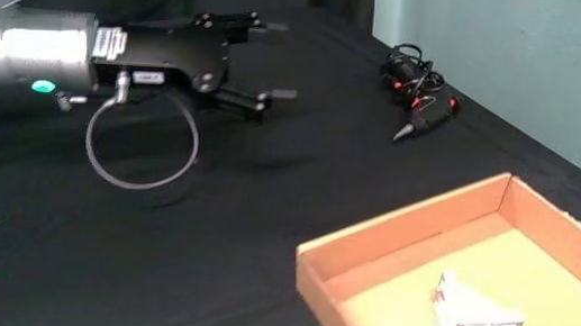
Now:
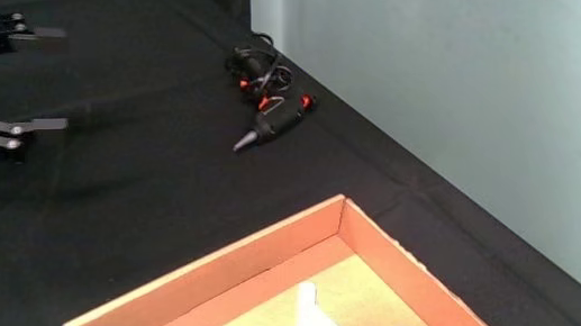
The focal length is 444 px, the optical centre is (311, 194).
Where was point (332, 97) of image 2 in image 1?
[472, 102]
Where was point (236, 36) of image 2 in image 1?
[378, 51]
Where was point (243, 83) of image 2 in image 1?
[397, 85]
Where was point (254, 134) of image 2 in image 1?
[411, 126]
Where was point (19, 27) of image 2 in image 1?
[256, 22]
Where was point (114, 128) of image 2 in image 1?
[288, 118]
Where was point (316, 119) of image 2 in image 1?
[460, 120]
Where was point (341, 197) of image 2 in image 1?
[507, 175]
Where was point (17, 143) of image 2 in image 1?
[263, 106]
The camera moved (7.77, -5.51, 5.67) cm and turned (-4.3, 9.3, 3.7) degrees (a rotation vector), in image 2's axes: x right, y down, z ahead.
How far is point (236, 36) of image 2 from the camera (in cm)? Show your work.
Same point in image 1: (378, 51)
Lens distortion: small
With the camera's turn undone = (378, 51) rotated by (4.3, -9.3, -3.7) degrees = (296, 13)
Shift in x = 296 - 236 = 60 px
Pixels from centre = 296 - 311 = -15 px
Depth = (focal length × move right - pixels from centre × move ahead) / shift = (444 × 7.77 - (-15) × 5.67) / 60 = (3449.88 - (-85.05)) / 60 = 3534.93 / 60 = 58.9 cm
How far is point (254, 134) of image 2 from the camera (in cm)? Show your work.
Same point in image 1: (411, 126)
Lens distortion: small
With the camera's turn undone = (411, 126) rotated by (4.3, -9.3, -3.7) degrees = (333, 89)
Shift in x = 333 - 254 = 79 px
Pixels from centre = 333 - 311 = 22 px
Depth = (focal length × move right - pixels from centre × move ahead) / shift = (444 × 7.77 - 22 × 5.67) / 79 = (3449.88 - 124.74) / 79 = 3325.14 / 79 = 42.1 cm
